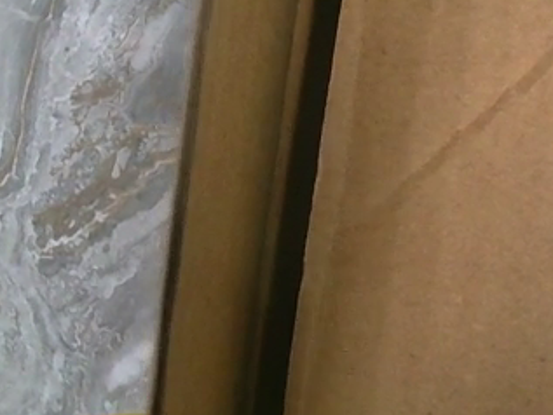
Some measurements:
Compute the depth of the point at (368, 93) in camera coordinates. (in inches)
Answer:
3.7 inches
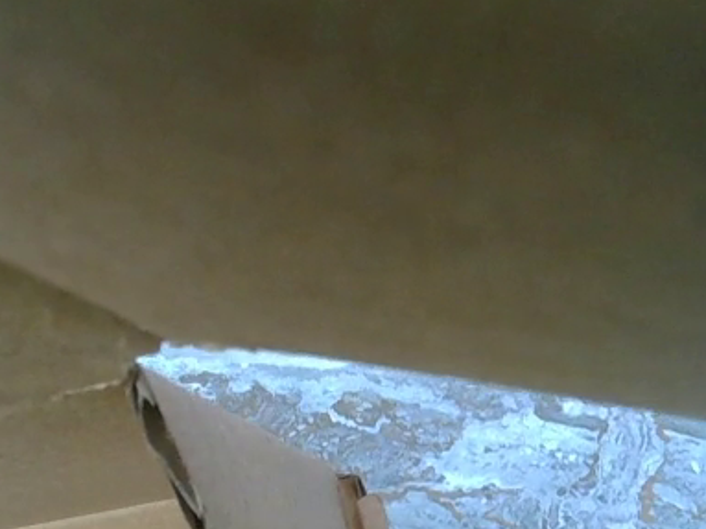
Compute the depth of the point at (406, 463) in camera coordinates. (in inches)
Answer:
9.9 inches
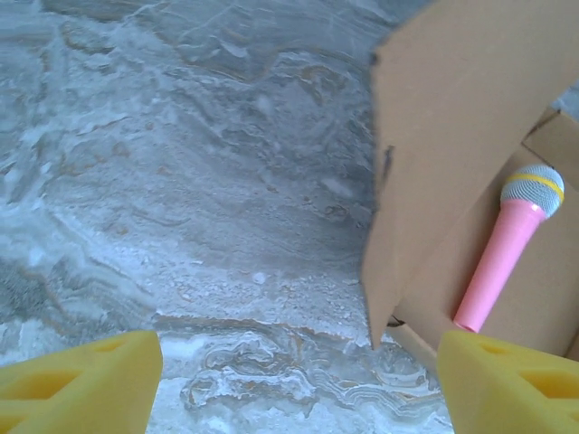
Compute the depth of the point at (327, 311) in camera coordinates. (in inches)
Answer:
12.1 inches
